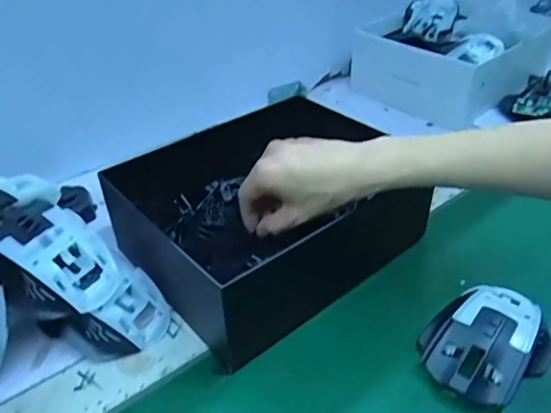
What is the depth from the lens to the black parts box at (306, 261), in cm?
43.6
